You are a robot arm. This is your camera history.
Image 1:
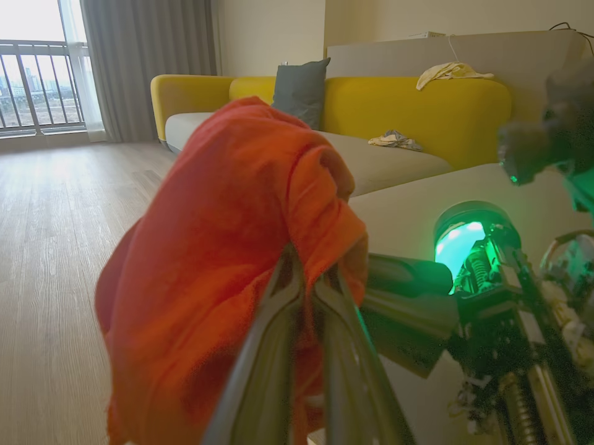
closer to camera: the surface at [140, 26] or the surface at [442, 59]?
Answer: surface at [442, 59]
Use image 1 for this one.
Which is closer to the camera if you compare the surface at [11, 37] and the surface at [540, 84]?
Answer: surface at [540, 84]
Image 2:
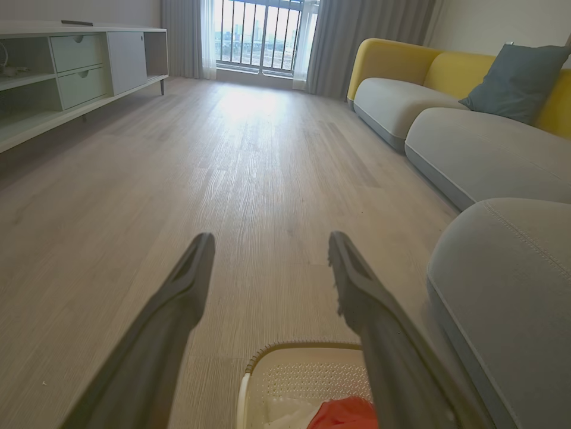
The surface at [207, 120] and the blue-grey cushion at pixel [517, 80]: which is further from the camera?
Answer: surface at [207, 120]
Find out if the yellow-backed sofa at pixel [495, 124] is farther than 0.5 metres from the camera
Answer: yes
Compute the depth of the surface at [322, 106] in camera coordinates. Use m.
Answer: 2.83
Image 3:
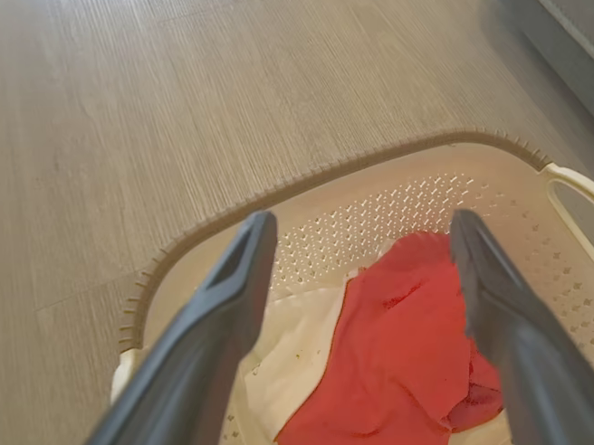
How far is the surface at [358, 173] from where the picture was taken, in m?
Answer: 0.30
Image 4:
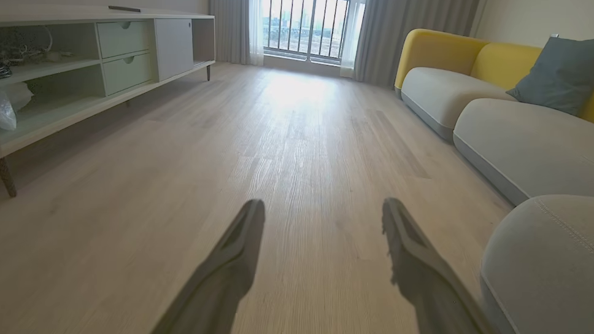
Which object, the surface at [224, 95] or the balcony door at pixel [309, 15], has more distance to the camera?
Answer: balcony door at pixel [309, 15]
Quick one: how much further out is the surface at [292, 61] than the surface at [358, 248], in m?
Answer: 2.67
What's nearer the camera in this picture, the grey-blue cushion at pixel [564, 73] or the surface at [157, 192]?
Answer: surface at [157, 192]
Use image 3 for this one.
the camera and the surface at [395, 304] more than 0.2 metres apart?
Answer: yes
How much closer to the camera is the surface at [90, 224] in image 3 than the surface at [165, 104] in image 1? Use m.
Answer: 2.13
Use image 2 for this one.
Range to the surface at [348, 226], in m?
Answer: 1.08
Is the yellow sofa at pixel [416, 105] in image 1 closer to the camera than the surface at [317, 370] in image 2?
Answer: no
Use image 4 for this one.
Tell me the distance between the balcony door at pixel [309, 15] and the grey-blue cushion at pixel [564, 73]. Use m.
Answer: 2.70
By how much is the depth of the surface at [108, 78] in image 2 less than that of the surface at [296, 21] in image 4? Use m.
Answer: 2.03
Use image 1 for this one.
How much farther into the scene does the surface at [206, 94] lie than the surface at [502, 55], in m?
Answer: 1.46
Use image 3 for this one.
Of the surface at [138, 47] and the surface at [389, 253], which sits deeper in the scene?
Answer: surface at [138, 47]
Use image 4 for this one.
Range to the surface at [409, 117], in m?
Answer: 2.31
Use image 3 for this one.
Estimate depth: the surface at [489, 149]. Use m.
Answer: 0.30
